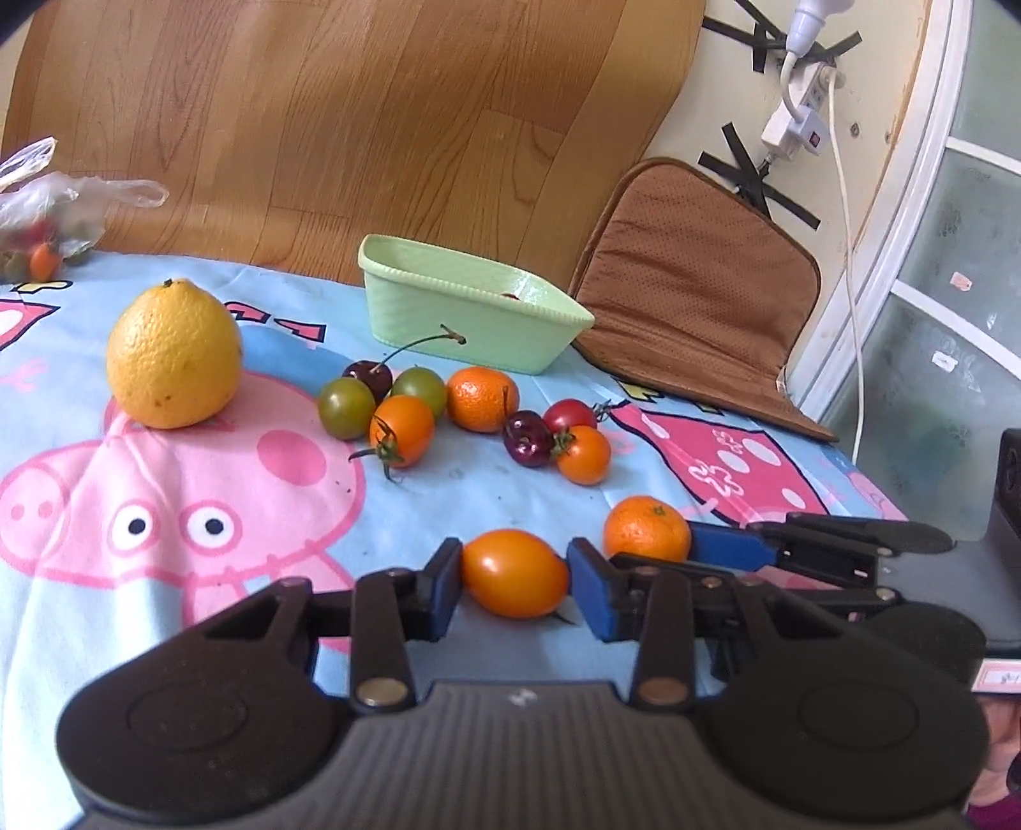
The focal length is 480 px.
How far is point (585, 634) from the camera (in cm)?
15.9
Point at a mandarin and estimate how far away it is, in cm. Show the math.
Location: (482, 399)
Opposite edges: (447, 400), (519, 400)
Span in the image = 519 - 447 = 72 px
True span ≈ 3.6 cm
Distance from the camera = focal length · true span / span in the image = 480 · 3.6 / 72 = 24.0 cm
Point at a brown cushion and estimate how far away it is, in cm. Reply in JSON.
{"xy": [696, 288], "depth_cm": 52.5}
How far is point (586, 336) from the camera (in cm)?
47.7
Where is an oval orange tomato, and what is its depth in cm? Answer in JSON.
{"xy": [514, 572], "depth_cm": 13.6}
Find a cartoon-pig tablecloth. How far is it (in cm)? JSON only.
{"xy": [192, 562], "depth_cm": 12.0}
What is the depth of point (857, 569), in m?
0.153
